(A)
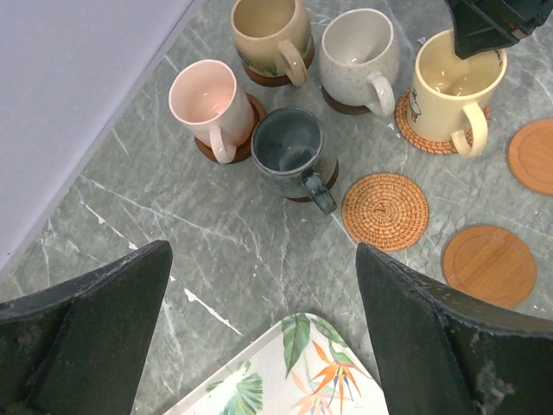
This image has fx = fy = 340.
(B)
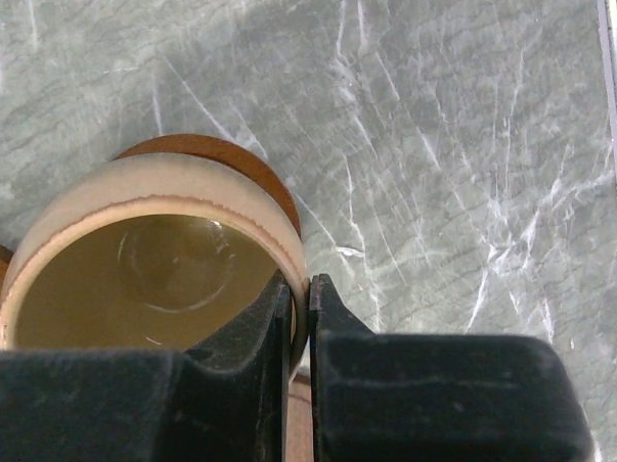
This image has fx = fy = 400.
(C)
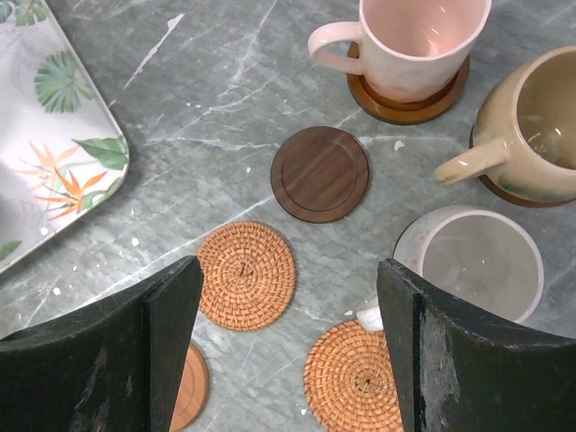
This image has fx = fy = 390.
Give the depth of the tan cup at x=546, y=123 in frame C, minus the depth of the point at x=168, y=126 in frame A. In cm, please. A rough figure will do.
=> -22
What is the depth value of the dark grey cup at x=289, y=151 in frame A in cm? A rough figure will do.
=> 44
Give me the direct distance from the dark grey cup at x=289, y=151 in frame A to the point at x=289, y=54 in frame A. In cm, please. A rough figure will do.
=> 12
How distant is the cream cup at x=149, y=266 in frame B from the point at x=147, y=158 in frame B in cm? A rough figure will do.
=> 8
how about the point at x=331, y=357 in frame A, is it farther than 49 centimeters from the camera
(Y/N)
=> N
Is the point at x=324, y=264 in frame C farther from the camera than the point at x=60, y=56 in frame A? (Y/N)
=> N
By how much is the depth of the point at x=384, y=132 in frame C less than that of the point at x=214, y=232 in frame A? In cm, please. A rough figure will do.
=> 11
